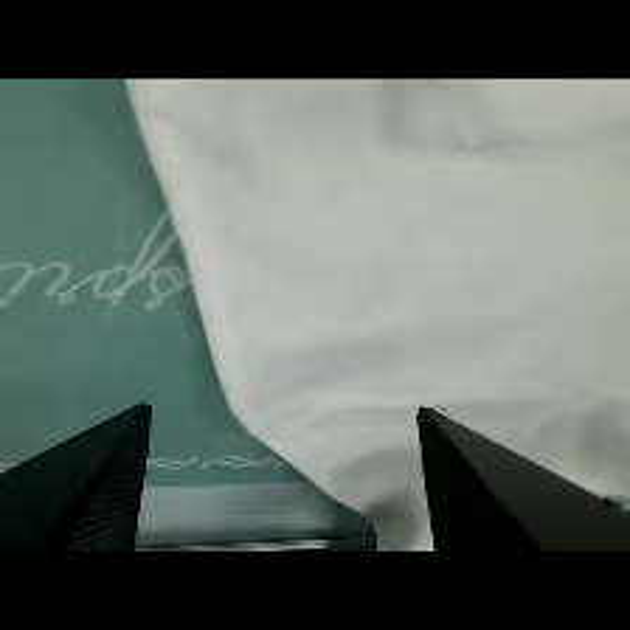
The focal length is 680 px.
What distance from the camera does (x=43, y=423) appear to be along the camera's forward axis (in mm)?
273

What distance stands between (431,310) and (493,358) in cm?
4.9

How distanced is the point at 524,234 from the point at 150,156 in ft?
0.444

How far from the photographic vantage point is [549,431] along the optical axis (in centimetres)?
34.6

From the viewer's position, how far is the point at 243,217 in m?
0.216

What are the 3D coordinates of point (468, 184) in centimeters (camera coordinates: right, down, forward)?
(5.8, -4.7, 22.3)

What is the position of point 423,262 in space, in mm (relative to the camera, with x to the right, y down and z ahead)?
(47, -23, 246)

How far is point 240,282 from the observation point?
23.5 centimetres

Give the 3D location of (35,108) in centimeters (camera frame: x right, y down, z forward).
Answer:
(-6.9, -5.8, 17.9)

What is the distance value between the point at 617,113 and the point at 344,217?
0.092 meters

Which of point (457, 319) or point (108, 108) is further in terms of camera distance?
point (457, 319)

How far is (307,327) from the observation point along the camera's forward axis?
0.258m

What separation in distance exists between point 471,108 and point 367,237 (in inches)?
2.11

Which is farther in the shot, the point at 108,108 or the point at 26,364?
the point at 26,364

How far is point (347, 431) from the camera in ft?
1.018

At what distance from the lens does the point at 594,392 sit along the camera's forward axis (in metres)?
0.328

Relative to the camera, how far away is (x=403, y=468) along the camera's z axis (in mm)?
340

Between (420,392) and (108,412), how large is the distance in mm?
135

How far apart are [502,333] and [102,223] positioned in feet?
0.549

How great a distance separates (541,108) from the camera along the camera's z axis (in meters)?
0.207

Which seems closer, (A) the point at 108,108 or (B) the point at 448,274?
(A) the point at 108,108
